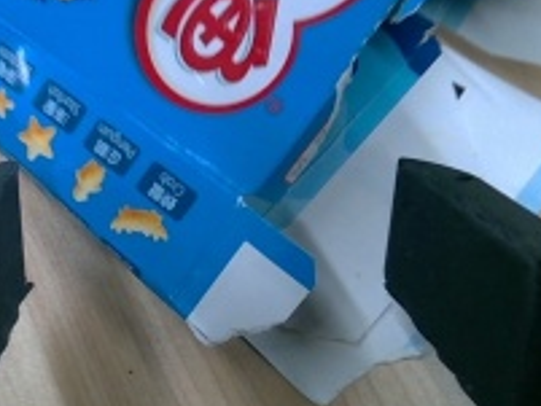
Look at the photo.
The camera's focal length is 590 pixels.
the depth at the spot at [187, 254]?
100 millimeters
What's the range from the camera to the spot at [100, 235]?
103 millimeters
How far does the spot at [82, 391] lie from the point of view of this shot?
111 millimeters
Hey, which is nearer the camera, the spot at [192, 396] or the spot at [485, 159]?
the spot at [192, 396]
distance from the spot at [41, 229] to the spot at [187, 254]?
41 millimeters
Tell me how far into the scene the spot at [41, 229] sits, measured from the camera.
121 millimeters
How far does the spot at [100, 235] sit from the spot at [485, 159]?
86 millimeters
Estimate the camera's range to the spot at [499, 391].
78 millimeters
